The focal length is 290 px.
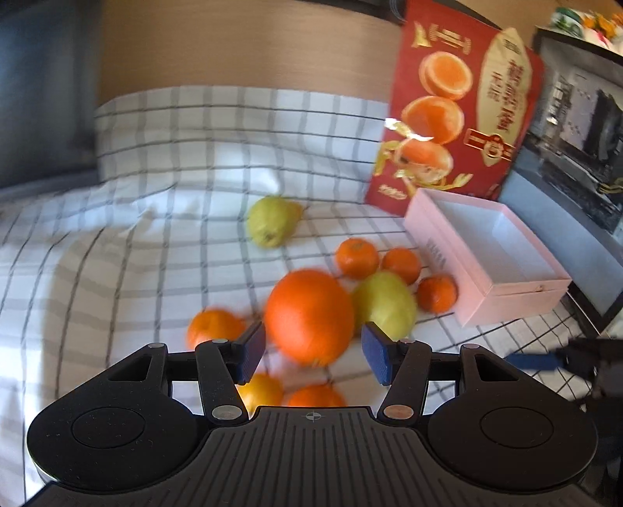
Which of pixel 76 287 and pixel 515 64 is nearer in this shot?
pixel 76 287

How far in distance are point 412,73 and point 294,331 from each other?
0.358 meters

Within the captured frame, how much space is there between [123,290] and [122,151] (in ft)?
0.616

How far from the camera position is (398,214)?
45.4 centimetres

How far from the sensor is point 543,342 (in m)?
0.282

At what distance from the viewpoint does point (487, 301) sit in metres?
0.264

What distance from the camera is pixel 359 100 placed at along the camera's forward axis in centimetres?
40.1

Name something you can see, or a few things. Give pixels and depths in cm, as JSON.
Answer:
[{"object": "pink box", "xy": [518, 291], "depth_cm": 26.8}, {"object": "pear", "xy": [384, 306], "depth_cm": 23.0}, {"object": "big orange", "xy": [310, 316], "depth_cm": 20.2}, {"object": "checked cloth", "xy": [164, 241], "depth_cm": 32.1}, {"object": "small mandarin", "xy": [212, 328], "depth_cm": 20.5}]

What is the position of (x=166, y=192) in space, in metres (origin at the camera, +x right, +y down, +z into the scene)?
(-0.183, -0.082, 0.328)

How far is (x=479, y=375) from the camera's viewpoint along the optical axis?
0.227 ft

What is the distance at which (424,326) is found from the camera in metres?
0.286

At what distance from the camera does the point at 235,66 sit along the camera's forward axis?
328 millimetres

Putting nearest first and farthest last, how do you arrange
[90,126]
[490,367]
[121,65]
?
[490,367], [90,126], [121,65]

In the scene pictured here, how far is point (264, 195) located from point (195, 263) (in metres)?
0.127

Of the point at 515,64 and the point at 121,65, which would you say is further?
the point at 515,64

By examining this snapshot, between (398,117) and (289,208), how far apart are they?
21.5cm

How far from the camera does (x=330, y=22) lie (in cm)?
31.4

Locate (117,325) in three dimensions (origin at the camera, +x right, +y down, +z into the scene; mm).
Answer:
(-183, 65, 225)
